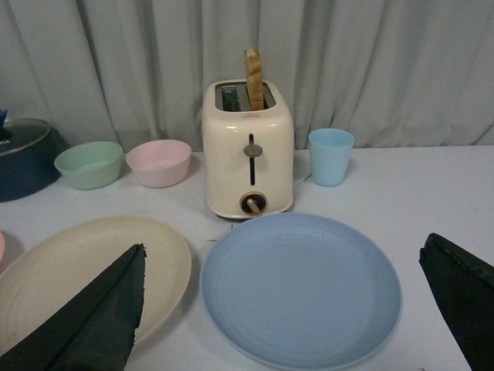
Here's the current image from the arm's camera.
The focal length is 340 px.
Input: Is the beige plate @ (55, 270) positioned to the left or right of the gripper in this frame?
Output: The beige plate @ (55, 270)? left.
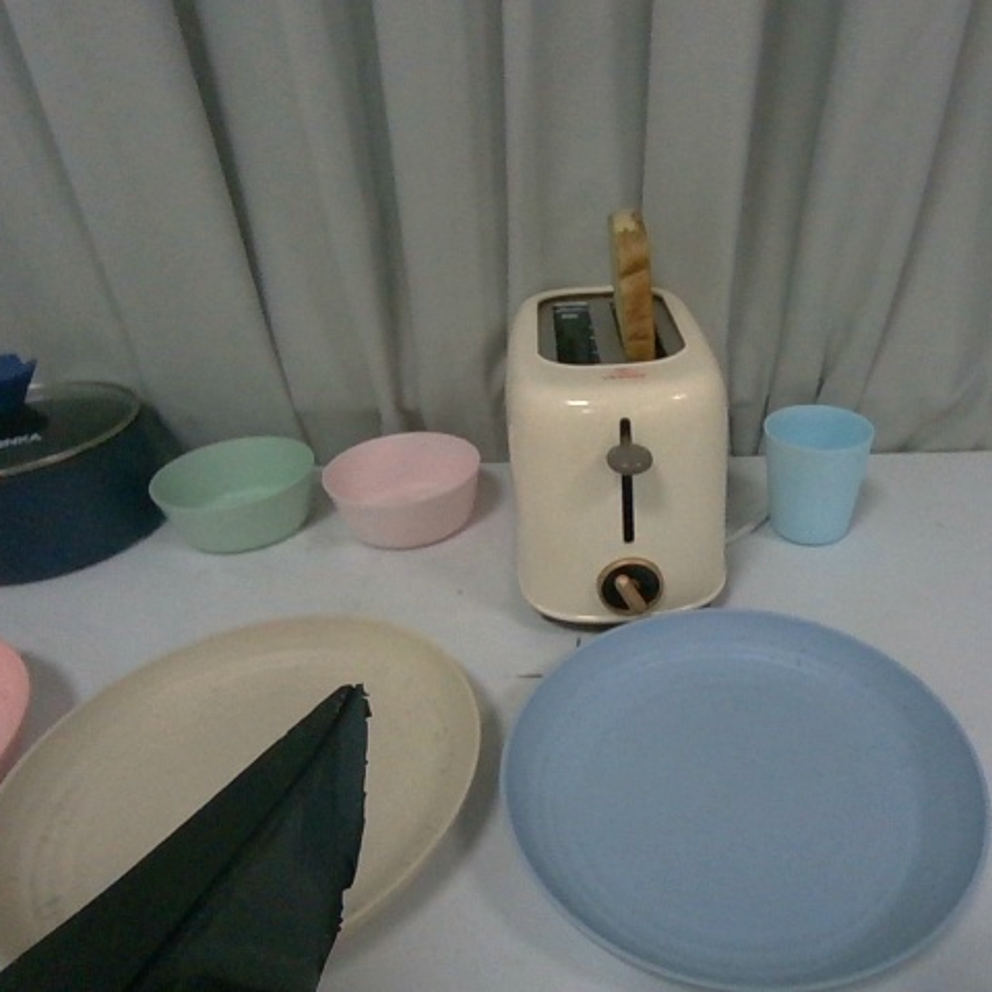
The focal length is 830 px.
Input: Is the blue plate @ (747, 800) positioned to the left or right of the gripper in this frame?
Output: The blue plate @ (747, 800)? right.
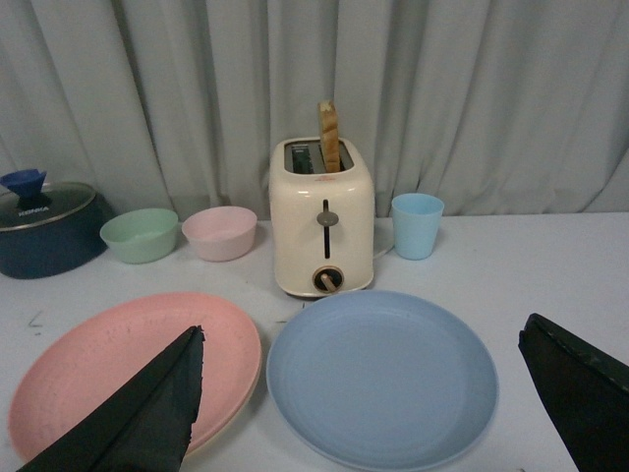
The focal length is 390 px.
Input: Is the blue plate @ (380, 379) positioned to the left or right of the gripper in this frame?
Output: The blue plate @ (380, 379)? right.
